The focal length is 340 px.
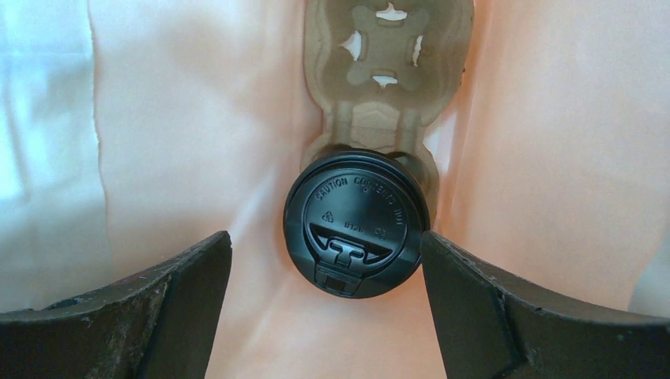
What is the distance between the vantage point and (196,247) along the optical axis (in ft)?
0.392

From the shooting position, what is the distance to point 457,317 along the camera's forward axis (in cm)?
10.7

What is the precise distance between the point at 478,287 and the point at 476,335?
14 mm

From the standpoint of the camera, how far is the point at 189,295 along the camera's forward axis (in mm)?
103

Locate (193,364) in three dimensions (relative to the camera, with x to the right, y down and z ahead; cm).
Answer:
(-4.5, 5.5, 10.8)

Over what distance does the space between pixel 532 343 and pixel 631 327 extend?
25 millimetres

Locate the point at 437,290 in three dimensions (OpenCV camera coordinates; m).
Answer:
(0.038, 0.037, 0.127)

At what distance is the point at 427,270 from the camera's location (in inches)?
5.48

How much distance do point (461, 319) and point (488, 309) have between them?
20mm

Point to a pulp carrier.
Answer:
(387, 80)

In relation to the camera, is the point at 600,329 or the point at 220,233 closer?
the point at 600,329

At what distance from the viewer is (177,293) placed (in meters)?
0.095

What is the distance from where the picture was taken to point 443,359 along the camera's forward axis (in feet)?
0.392

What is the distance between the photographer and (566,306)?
0.238 feet

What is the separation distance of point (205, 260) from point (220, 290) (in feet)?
0.075

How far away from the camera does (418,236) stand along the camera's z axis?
0.169 m

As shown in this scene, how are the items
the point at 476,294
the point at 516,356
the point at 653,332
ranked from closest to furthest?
the point at 653,332
the point at 516,356
the point at 476,294

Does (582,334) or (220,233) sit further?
(220,233)
